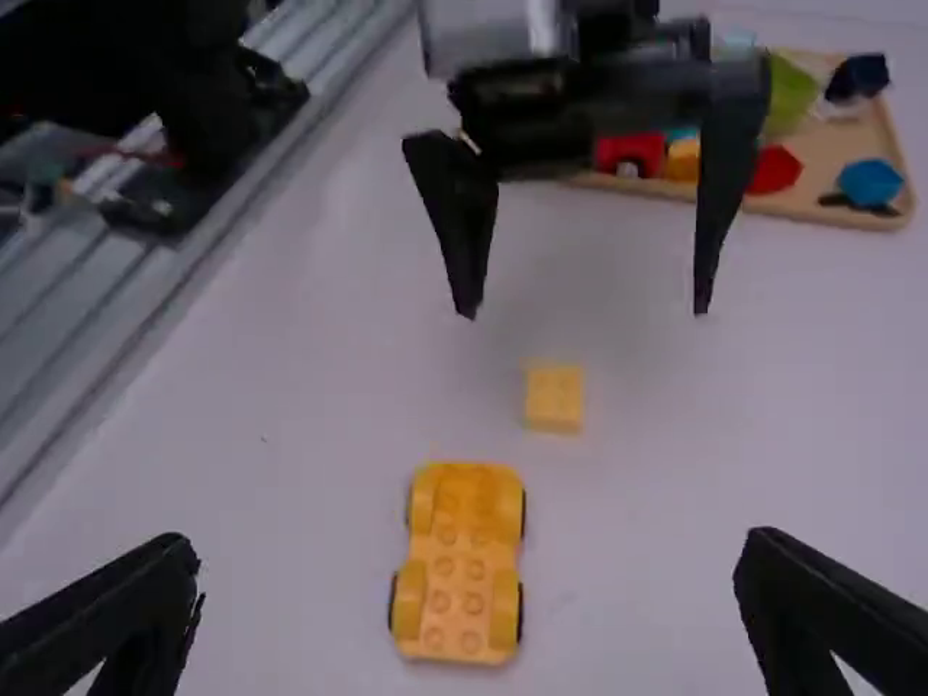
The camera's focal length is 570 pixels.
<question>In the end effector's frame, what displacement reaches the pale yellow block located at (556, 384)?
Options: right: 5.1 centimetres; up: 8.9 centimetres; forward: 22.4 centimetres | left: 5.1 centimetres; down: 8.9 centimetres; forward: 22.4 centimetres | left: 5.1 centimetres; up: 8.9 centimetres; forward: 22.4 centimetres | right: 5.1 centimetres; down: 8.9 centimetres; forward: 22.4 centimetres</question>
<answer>right: 5.1 centimetres; down: 8.9 centimetres; forward: 22.4 centimetres</answer>
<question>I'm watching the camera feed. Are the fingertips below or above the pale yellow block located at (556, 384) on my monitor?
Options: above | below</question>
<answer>below</answer>
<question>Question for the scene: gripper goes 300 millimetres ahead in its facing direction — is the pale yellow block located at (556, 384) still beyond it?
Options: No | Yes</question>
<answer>No</answer>
